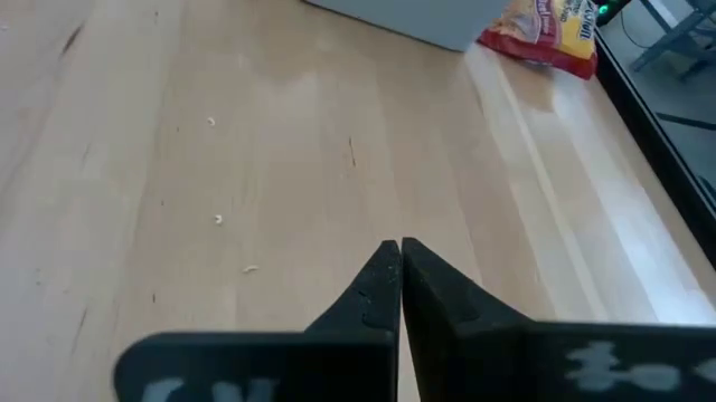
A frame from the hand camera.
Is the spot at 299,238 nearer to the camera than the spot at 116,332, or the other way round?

The spot at 116,332

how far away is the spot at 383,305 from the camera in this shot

About 0.067 meters

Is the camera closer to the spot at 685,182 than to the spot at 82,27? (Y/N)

N

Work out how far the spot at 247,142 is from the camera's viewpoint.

About 0.210 meters

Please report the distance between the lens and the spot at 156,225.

About 0.170 meters

